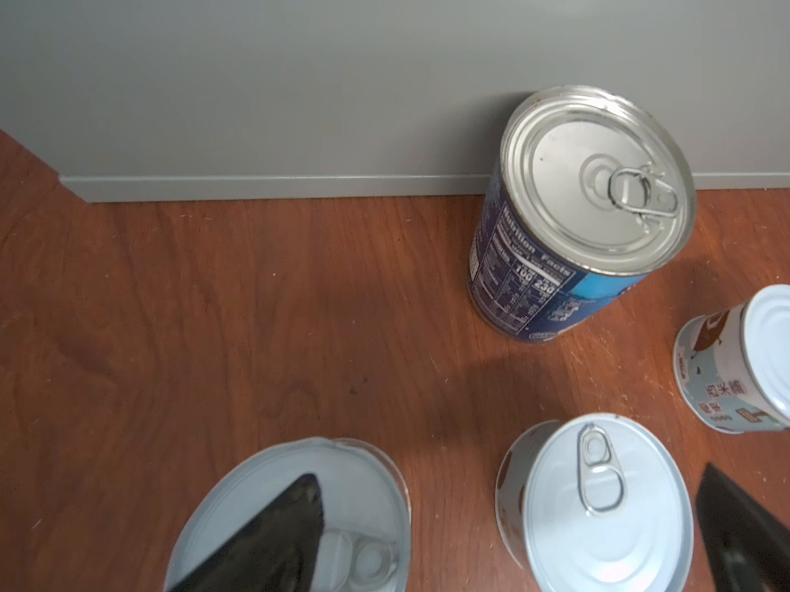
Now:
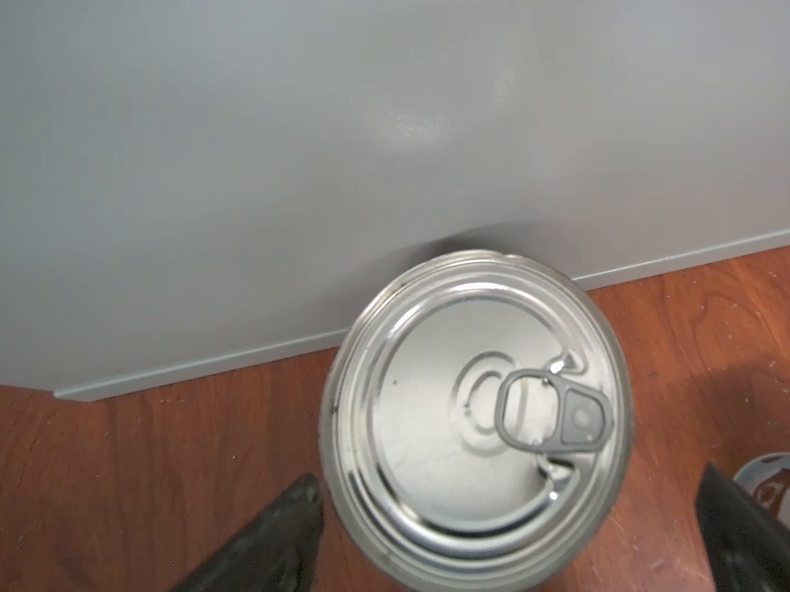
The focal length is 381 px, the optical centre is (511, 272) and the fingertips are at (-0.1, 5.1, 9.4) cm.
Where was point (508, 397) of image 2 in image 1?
[616, 182]
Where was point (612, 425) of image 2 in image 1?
[681, 205]
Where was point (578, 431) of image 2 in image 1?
[661, 205]
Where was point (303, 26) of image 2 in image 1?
out of view
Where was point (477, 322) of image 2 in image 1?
[594, 134]
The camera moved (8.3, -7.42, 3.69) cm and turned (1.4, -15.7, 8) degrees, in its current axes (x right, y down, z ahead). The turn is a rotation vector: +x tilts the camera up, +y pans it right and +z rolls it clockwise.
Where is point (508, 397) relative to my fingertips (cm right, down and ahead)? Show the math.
Same point in image 1: (616, 182)
Lens distortion: small
Without the rotation = (616, 182) rotated by (-1.4, 15.7, -8) degrees = (724, 159)
Disparity in y = 159 - 397 = -238 px
Pixels from centre = 159 - 272 = -113 px
Depth = (focal length · move down - pixels from centre · move ahead) / disparity = (381 · (-7.42) - (-113) · 3.69) / (-238) = (-2827.02 - (-416.97)) / (-238) = -2410.05 / (-238) = 10.1 cm
Right of the camera ≈ -0.1 cm
Down from the camera ≈ 3.1 cm
From the fingertips = (right, down, depth) - fingertips = (-0.1, 3.1, 10.1) - (-0.1, 5.1, 9.4) = (0.0, -2.0, 0.7) cm
Between the fingers? no
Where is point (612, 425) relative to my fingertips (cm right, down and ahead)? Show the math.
Same point in image 1: (681, 205)
Lens distortion: small
Without the rotation = (681, 205) rotated by (-1.4, 15.7, -8) degrees = (813, 168)
Disparity in y = 168 - 425 = -257 px
Pixels from centre = 168 - 272 = -104 px
Depth = (focal length · move down - pixels from centre · move ahead) / disparity = (381 · (-7.42) - (-104) · 3.69) / (-257) = (-2827.02 - (-383.76)) / (-257) = -2443.26 / (-257) = 9.5 cm
Right of the camera ≈ 2.5 cm
Down from the camera ≈ 3.6 cm
From the fingertips = (right, down, depth) - fingertips = (2.5, 3.6, 9.5) - (-0.1, 5.1, 9.4) = (2.6, -1.5, 0.1) cm
Between the fingers? maybe
